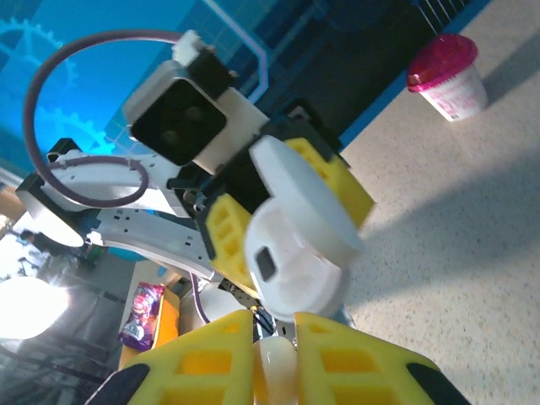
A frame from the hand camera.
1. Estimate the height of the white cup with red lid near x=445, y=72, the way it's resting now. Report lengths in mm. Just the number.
112
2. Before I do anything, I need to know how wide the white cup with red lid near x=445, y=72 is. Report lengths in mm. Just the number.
124
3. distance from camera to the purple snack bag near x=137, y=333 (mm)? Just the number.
817
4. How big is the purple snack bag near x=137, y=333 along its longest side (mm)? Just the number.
161
